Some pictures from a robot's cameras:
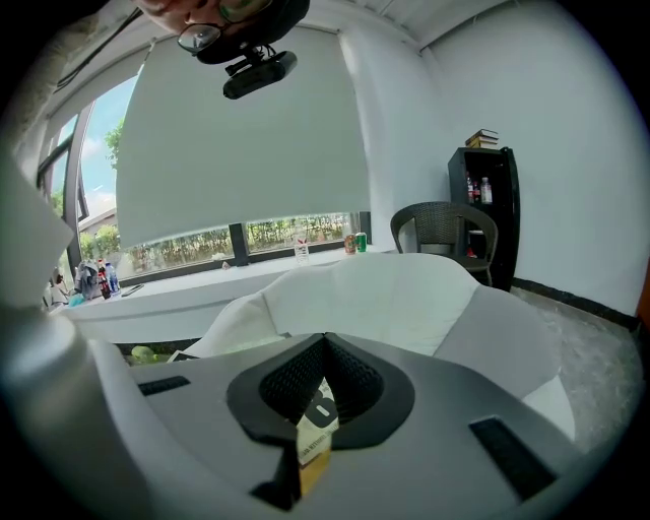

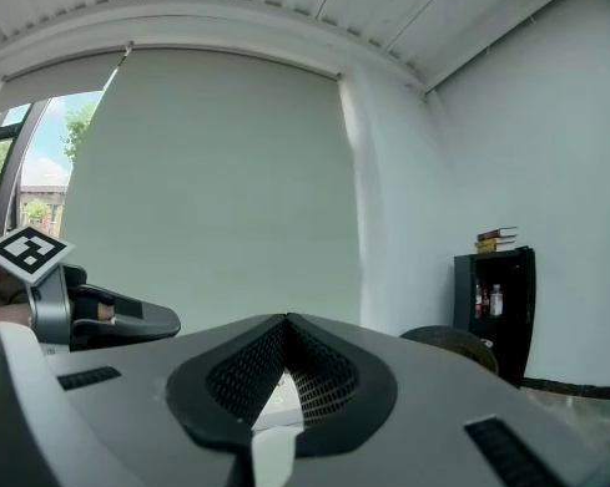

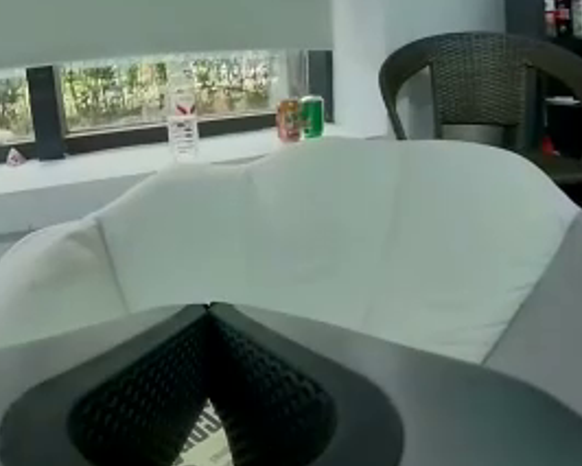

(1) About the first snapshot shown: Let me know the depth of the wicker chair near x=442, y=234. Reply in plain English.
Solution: Its depth is about 78.5 cm.
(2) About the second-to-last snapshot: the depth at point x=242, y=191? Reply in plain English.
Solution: Maybe 89.8 cm.
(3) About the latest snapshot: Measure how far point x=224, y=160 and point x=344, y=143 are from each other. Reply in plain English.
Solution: I get 29.4 cm.
